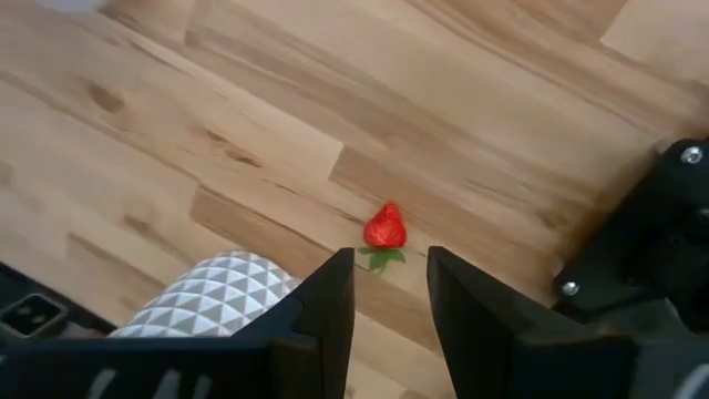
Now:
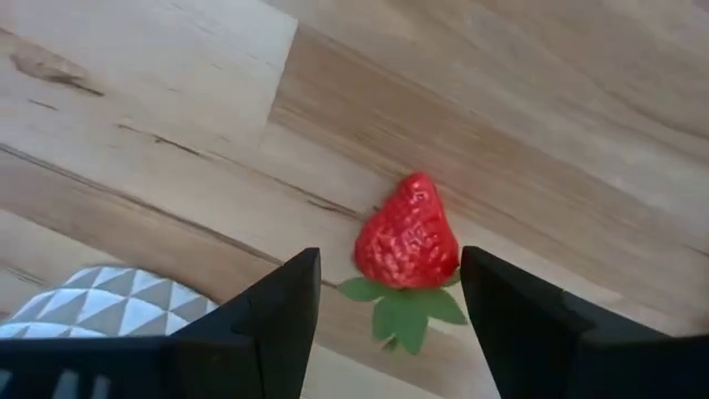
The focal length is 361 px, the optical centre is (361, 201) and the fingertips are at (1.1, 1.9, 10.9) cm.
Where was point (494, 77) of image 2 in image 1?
[418, 167]
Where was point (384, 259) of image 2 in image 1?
[375, 238]
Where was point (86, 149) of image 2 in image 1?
[245, 189]
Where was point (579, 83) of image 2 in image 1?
[451, 171]
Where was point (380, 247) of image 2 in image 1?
[373, 233]
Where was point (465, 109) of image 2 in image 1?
[409, 178]
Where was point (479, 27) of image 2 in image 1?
[410, 150]
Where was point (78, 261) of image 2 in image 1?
[219, 248]
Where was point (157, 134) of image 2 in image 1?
[280, 184]
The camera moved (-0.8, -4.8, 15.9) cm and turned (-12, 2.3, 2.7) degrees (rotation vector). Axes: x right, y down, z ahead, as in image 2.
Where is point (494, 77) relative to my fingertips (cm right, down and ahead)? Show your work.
In image 1: (418, 167)
Lens distortion: small
With the camera's turn undone = (418, 167) rotated by (12, -2.3, -2.7) degrees = (402, 86)
Shift in x = 402 - 494 = -92 px
Pixels from centre = 402 - 361 = 41 px
Depth = (focal length * move right - pixels from centre * move ahead) / shift = (361 * (-0.8) - 41 * 15.9) / (-92) = (-288.8 - 651.9) / (-92) = -940.7 / (-92) = 10.2 cm
Right of the camera = (x - centre x) * depth / focal length = (494 - 361) * 10.2 / 361 = 3.8 cm
Down from the camera = (y - centre y) * depth / focal length = (77 - 201) * 10.2 / 361 = -3.5 cm
From the fingertips = (right, down, depth) - fingertips = (3.8, -3.5, 10.2) - (1.1, 1.9, 10.9) = (2.7, -5.4, -0.7) cm
Would the fingertips close on that exact spot? no
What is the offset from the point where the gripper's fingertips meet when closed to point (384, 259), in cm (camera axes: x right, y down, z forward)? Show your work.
In image 1: (375, 238)
Lens distortion: small
With the camera's turn undone = (375, 238) rotated by (12, -2.3, -2.7) degrees = (360, 162)
Shift in y = 162 - 259 = -97 px
Pixels from centre = 162 - 201 = -39 px
Depth = (focal length * move down - pixels from centre * move ahead) / shift = (361 * (-4.8) - (-39) * 15.9) / (-97) = (-1732.8 - (-620.1)) / (-97) = -1112.7 / (-97) = 11.5 cm
Right of the camera = (x - centre x) * depth / focal length = (384 - 361) * 11.5 / 361 = 0.7 cm
Down from the camera = (y - centre y) * depth / focal length = (259 - 201) * 11.5 / 361 = 1.8 cm
From the fingertips = (right, down, depth) - fingertips = (0.7, 1.8, 11.5) - (1.1, 1.9, 10.9) = (-0.4, -0.1, 0.6) cm
Would the fingertips close on that exact spot? yes
